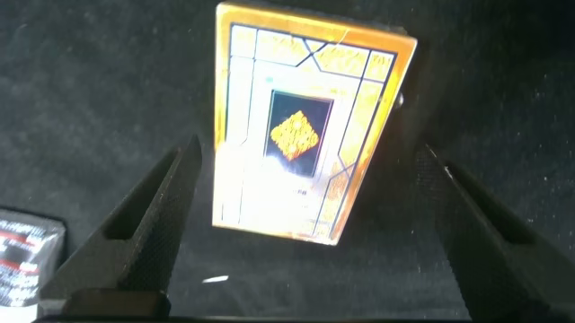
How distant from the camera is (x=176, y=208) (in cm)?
10.1

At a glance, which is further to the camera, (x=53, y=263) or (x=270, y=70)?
(x=53, y=263)

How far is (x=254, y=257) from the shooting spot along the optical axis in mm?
176

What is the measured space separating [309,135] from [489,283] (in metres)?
0.068

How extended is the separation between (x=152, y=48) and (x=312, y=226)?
0.096m

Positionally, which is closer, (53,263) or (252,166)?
(252,166)

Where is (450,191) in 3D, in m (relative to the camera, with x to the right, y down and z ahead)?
(0.055, 0.009, 0.097)

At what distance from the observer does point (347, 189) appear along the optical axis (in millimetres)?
116

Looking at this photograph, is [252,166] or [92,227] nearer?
[252,166]

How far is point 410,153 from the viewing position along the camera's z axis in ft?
0.414

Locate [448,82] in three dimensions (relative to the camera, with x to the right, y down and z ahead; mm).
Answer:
(60, -30, 107)

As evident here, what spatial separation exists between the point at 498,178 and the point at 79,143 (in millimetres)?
194

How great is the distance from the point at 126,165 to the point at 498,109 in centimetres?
16.4

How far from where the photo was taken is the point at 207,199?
152mm

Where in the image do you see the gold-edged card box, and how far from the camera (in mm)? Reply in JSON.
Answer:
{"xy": [305, 143], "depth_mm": 106}

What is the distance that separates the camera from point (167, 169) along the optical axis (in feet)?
0.340

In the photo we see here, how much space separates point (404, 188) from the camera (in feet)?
0.452

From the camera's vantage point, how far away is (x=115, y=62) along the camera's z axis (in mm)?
112
